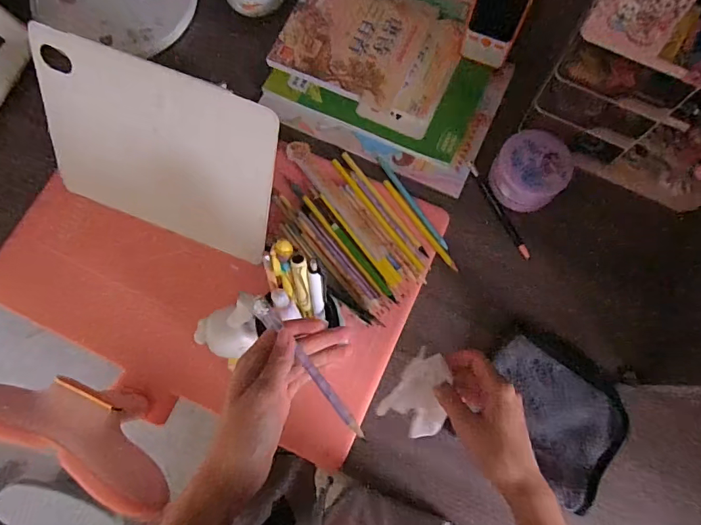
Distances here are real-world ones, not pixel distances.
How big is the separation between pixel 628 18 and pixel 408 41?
254mm

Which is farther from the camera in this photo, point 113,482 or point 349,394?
point 349,394

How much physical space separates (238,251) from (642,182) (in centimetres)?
49.0

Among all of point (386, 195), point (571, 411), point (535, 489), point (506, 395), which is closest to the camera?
point (535, 489)

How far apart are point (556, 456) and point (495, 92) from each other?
1.452 feet

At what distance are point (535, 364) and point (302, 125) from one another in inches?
15.48

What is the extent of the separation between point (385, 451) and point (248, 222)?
0.963ft

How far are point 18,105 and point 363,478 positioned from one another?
65.2 cm

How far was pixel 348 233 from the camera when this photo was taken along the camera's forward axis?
1.727 ft

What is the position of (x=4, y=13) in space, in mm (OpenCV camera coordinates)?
(-439, -318, 582)

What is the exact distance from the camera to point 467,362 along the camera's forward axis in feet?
1.252

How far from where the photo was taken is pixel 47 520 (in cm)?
113.4

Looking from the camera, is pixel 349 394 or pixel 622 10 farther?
pixel 349 394

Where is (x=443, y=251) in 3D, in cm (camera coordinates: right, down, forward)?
(11.2, -1.4, 52.8)

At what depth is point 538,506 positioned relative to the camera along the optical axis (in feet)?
1.029

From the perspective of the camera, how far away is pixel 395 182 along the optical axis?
550 millimetres

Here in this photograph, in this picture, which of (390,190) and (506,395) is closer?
(506,395)

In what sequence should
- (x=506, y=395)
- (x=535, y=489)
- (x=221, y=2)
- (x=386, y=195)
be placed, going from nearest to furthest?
1. (x=535, y=489)
2. (x=506, y=395)
3. (x=386, y=195)
4. (x=221, y=2)

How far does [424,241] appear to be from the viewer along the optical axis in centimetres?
52.8

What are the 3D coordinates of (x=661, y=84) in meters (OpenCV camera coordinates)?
(0.283, -0.161, 0.396)

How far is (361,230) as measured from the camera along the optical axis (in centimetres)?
52.8

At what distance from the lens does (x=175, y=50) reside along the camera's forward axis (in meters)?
0.628

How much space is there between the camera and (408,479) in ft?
1.568
